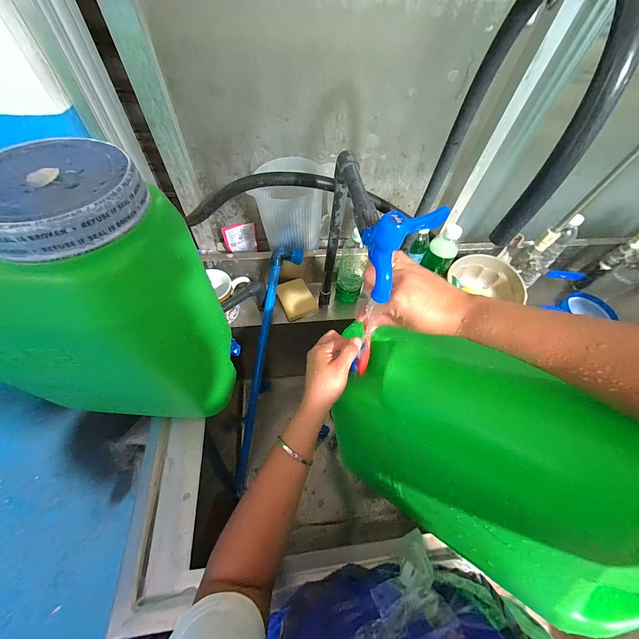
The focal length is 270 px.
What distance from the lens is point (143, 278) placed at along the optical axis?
241 mm

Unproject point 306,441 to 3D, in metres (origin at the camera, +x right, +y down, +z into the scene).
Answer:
(-0.016, 0.153, 0.340)

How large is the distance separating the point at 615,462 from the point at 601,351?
9.5 cm

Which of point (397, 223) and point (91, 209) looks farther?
point (397, 223)

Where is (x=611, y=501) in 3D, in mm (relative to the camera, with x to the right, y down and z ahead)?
(244, 152, 227)

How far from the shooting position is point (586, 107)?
18.8 centimetres

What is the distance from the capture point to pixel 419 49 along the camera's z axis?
0.45 meters

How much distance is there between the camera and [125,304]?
0.785ft

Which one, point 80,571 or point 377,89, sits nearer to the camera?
point 377,89

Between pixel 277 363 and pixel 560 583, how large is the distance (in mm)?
892

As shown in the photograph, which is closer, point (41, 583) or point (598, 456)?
point (598, 456)

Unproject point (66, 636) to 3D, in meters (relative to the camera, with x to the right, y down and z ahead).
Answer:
(-0.481, 0.603, 0.516)

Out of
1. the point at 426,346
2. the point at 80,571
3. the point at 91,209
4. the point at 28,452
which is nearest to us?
the point at 91,209

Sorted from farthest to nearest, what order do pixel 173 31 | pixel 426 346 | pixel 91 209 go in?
1. pixel 173 31
2. pixel 426 346
3. pixel 91 209

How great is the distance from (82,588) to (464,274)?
1.09 meters

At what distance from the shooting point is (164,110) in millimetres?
482

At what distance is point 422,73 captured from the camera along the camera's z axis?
48.2cm

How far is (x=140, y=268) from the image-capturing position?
23.5 centimetres

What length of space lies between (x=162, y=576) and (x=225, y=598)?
0.24 meters

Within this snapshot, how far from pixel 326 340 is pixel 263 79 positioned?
0.47 metres

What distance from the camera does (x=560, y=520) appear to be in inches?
9.83

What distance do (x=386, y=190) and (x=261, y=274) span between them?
1.200 feet

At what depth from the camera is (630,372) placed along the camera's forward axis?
203mm
